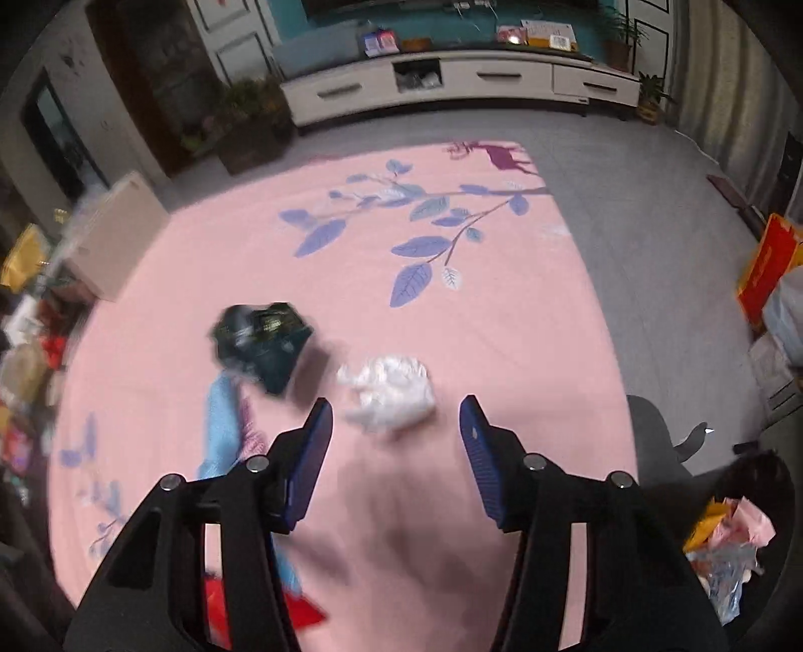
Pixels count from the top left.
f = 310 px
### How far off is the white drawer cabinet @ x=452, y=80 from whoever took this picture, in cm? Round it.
Looks like 121 cm.

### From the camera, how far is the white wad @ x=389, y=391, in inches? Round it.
Maybe 6 in.

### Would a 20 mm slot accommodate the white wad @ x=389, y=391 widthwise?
no

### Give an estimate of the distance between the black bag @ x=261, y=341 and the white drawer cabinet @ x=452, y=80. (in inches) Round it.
Best guess: 67 in.

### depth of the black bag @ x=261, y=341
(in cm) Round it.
17 cm from the camera.

